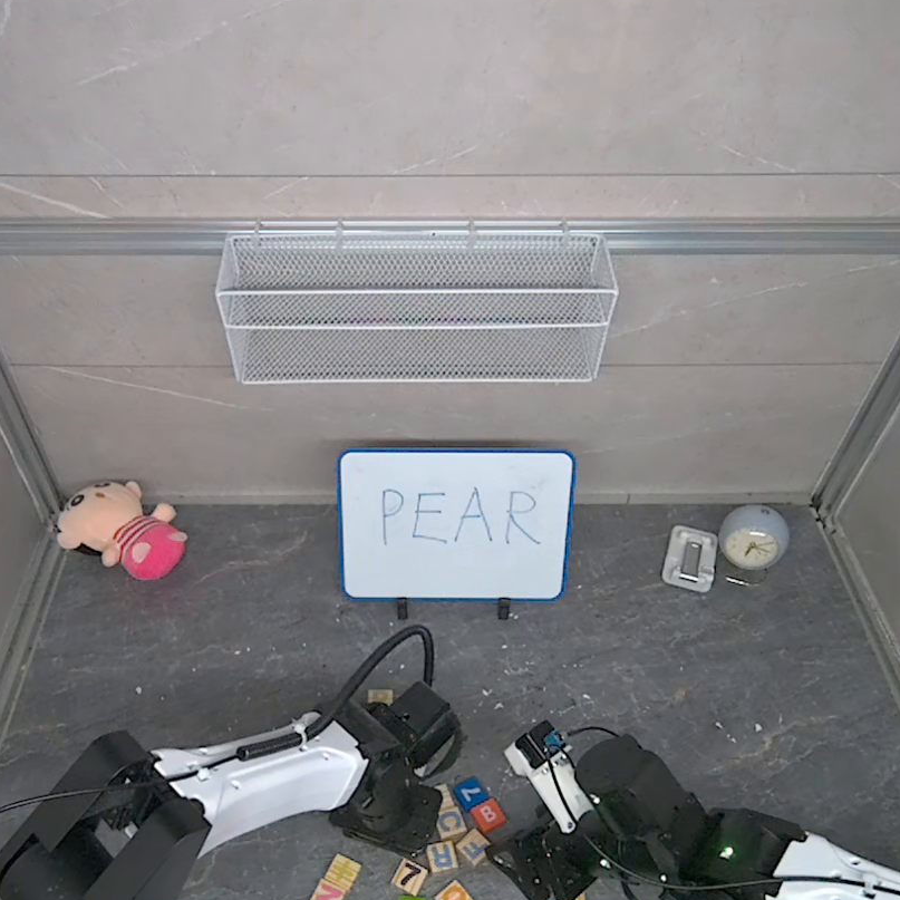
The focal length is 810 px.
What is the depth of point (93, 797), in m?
0.485
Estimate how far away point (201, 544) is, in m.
1.187
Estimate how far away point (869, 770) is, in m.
0.961
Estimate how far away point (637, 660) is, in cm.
105.7
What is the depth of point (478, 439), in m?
1.195
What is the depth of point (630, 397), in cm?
112.1
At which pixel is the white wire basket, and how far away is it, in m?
(535, 312), 0.904 m
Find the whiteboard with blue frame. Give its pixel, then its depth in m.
(467, 523), 1.048 m
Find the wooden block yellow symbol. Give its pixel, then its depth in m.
(341, 870), 0.867 m
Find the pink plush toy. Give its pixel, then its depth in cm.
(113, 520), 112.1 cm
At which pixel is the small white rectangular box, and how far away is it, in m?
(688, 560), 1.144 m
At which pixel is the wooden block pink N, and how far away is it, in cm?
(328, 898), 85.6 cm
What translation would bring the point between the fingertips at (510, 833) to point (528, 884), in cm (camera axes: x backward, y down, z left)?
9.3, 1.5, -0.4
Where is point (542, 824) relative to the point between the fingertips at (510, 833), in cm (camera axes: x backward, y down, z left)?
8.9, -3.7, -1.7
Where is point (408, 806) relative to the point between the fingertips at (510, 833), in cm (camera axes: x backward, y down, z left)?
2.3, -3.3, 10.2
